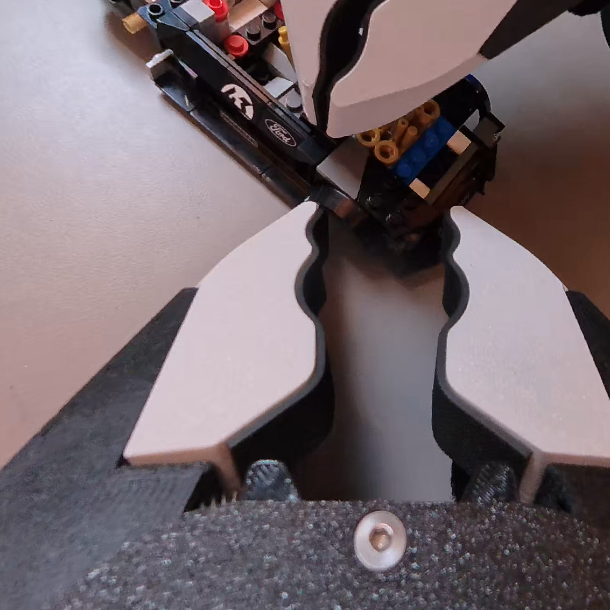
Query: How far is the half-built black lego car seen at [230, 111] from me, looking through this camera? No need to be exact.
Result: ~14 centimeters.
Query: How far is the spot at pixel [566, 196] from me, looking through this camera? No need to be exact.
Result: ~16 centimeters.
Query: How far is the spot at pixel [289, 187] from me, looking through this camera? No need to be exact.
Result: ~15 centimeters.
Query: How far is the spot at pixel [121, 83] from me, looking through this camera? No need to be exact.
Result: ~16 centimeters.
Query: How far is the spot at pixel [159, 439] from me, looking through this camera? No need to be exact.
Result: ~7 centimeters.
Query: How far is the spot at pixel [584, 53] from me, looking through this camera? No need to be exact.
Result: ~18 centimeters.
